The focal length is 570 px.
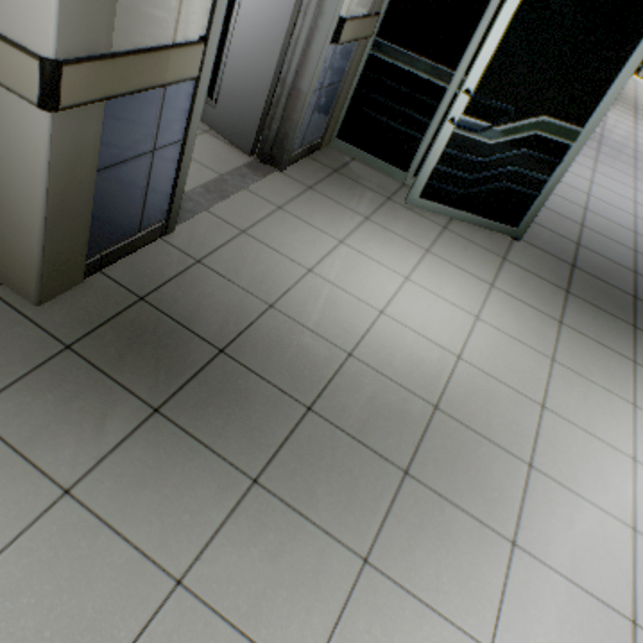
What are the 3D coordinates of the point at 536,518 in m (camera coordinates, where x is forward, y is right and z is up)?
(2.69, 0.92, -0.85)

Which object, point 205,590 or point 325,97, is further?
point 325,97

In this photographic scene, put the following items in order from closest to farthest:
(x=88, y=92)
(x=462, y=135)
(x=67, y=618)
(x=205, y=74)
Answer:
(x=67, y=618) < (x=88, y=92) < (x=205, y=74) < (x=462, y=135)

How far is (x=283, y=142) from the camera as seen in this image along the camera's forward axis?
14.1ft

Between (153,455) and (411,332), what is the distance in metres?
1.75

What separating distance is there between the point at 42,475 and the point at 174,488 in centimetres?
48

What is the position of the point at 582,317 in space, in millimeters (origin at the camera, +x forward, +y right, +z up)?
(4281, 1795, 40)

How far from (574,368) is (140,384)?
2656 millimetres

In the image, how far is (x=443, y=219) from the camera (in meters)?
4.76

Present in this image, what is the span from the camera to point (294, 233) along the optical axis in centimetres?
380

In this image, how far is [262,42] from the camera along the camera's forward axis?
397 centimetres

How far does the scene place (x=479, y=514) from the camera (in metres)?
2.58

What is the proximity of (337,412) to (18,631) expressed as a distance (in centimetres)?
154

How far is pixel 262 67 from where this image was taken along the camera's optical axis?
4.05 m

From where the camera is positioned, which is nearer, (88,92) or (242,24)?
(88,92)

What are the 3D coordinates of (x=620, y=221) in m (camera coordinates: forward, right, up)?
(6.15, 2.96, 1.03)

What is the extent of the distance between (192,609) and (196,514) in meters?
0.33

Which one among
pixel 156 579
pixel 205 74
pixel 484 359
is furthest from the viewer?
pixel 484 359

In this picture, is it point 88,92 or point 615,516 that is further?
point 615,516

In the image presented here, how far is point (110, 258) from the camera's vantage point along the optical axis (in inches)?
113

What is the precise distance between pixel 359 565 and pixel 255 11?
11.8 ft

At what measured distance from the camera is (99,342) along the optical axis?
2497mm

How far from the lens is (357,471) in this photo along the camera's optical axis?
2.51 meters
